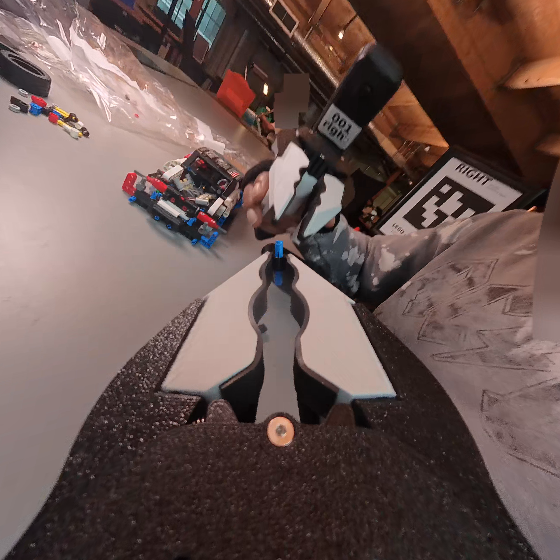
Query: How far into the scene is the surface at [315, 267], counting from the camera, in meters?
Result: 0.431
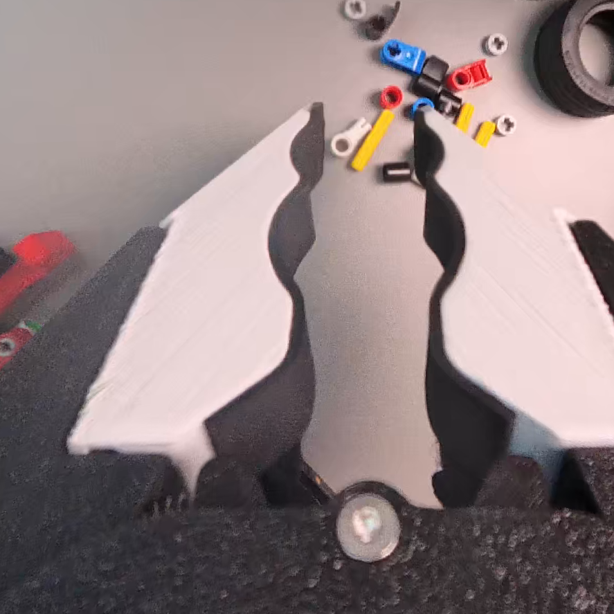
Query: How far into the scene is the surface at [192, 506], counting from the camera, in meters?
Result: 0.075
